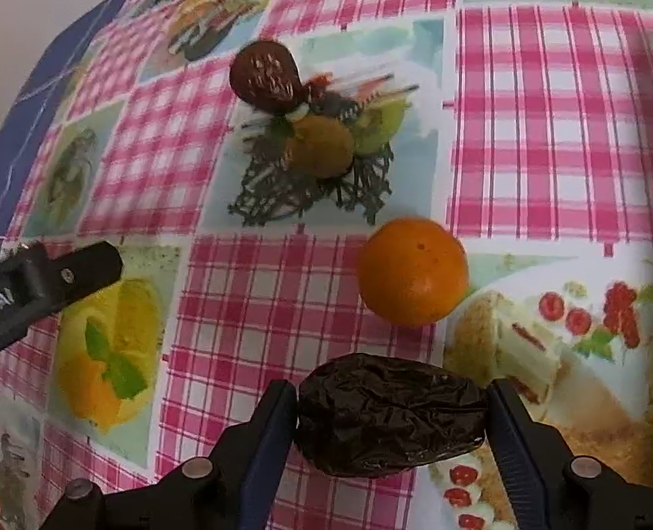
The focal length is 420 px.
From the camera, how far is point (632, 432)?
0.100 meters

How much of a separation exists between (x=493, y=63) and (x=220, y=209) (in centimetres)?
14.7

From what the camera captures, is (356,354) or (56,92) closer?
(356,354)

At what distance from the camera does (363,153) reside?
0.177 m

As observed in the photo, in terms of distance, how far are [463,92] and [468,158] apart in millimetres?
34

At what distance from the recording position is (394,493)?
128 millimetres

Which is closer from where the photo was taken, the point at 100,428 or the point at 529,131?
the point at 529,131

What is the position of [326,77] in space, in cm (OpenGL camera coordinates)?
(-0.3, 9.7, -20.0)

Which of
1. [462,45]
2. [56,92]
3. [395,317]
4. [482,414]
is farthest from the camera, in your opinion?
[56,92]

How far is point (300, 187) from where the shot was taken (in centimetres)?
18.5

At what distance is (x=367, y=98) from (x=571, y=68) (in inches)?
3.74

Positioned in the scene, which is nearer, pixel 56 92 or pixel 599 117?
pixel 599 117

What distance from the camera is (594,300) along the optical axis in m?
0.119

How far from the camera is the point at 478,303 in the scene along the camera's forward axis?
13.7cm

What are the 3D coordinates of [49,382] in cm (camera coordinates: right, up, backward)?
(-19.2, -7.6, -23.0)

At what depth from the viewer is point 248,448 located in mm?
84

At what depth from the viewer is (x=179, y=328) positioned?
19.0 centimetres

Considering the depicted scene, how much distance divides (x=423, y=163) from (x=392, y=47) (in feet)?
0.238

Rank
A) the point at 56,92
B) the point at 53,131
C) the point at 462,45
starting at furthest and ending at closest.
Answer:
1. the point at 56,92
2. the point at 53,131
3. the point at 462,45

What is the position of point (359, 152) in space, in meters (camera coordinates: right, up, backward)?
(0.014, 0.049, -0.178)

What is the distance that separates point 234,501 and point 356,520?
80 mm

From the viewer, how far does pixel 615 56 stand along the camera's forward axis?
13.5cm

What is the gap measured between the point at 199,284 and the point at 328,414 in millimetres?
111
